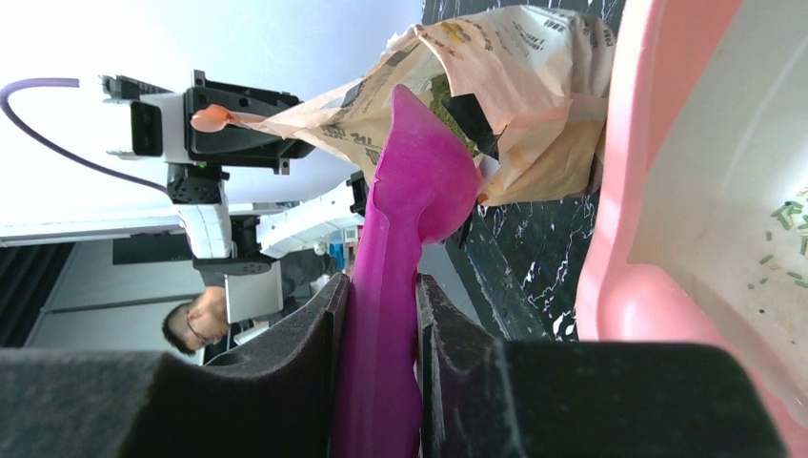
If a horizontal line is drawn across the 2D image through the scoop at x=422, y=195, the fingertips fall below it.
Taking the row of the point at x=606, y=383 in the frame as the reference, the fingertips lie above it.
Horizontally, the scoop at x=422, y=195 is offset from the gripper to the right.
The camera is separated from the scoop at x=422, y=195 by 16.5 cm.
